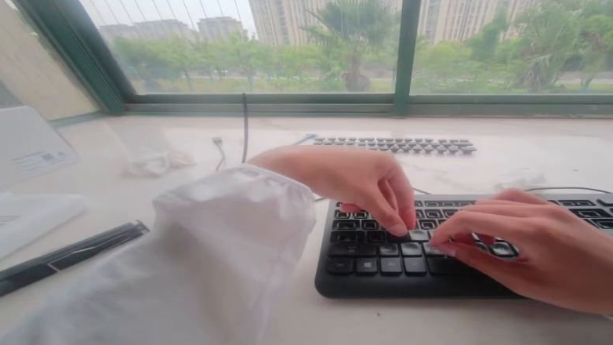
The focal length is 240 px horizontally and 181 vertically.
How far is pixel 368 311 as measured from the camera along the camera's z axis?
0.506ft

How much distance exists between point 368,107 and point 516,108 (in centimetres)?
42.9

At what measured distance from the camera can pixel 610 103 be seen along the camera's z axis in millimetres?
522

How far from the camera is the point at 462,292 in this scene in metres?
0.149

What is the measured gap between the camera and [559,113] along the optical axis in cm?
57.1

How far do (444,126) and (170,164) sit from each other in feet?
2.011

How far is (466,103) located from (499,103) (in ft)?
0.307

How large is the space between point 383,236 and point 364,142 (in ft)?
1.097

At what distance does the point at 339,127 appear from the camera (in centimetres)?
67.5

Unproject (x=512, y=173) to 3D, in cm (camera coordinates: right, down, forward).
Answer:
(28.1, 0.1, 28.0)

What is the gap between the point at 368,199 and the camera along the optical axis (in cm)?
18.6

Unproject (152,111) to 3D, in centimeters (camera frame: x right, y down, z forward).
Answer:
(-52.4, -27.9, 103.2)

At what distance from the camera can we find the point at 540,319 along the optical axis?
0.123 metres

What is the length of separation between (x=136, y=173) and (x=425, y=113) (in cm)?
69.4

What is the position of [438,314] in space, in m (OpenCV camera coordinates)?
(0.090, 0.129, 0.142)

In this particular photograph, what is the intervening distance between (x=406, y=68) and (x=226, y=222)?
0.673m

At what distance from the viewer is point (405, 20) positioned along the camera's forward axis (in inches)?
21.83

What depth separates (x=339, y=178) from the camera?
17.9cm
